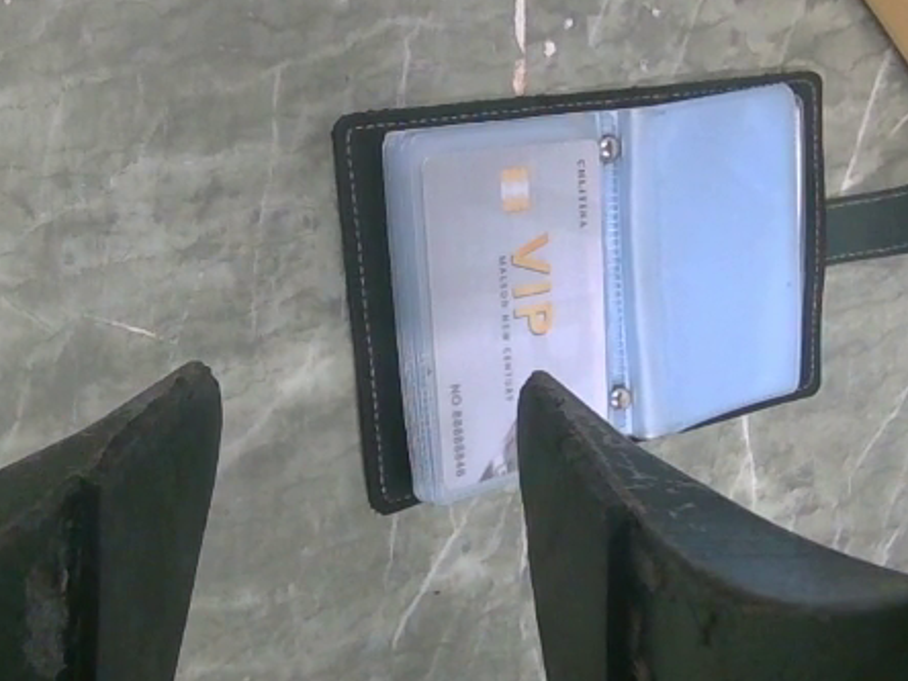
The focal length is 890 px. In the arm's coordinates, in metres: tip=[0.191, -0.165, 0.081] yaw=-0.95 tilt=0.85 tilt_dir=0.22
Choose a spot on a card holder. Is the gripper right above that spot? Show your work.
Card holder: at (714, 266)
Going straight down, the gripper lands at: (253, 312)
Error right in the image ~ 0.133 m
Error up in the image ~ 0.007 m
Image right, in the arm's axes = (cos(yaw), sin(yaw)) = (cos(-0.95), sin(-0.95)) = (0.582, -0.813)
Image up, in the arm's axes = (-sin(yaw), cos(yaw)) = (0.813, 0.582)
Move = error right * image right + error up * image up = 0.133 * (0.582, -0.813) + 0.007 * (0.813, 0.582) = (0.083, -0.104) m
New position = tip + move = (0.191, -0.165) + (0.083, -0.104) = (0.274, -0.269) m
Length of the move = sqrt(0.083**2 + (-0.104)**2) = 0.133 m
Lined up (within 0.02 m)? 0.133 >= 0.02, so no
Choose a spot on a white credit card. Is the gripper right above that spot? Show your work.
White credit card: at (516, 195)
Going straight down, the gripper lands at: (253, 312)
Error right in the image ~ 0.065 m
Error up in the image ~ 0.029 m
Image right, in the arm's axes = (cos(yaw), sin(yaw)) = (cos(-0.95), sin(-0.95)) = (0.582, -0.813)
Image up, in the arm's axes = (-sin(yaw), cos(yaw)) = (0.813, 0.582)
Move = error right * image right + error up * image up = 0.065 * (0.582, -0.813) + 0.029 * (0.813, 0.582) = (0.061, -0.036) m
New position = tip + move = (0.191, -0.165) + (0.061, -0.036) = (0.252, -0.201) m
Length of the move = sqrt(0.061**2 + (-0.036)**2) = 0.071 m
Lined up (within 0.02 m)? 0.071 >= 0.02, so no
